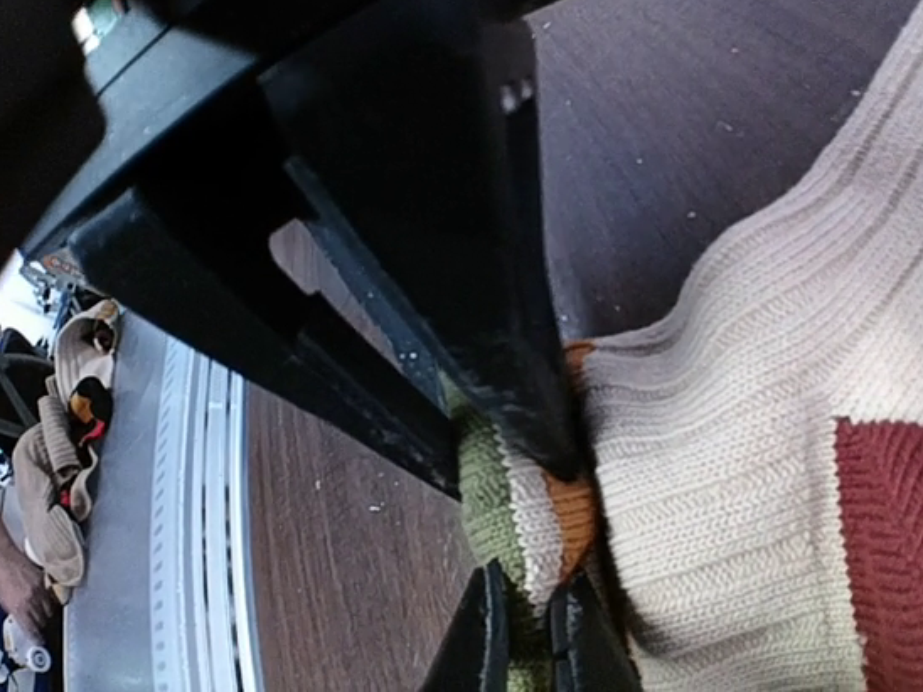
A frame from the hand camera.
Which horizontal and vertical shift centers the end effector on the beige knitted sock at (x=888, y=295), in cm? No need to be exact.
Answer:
right: 6, then up: 5
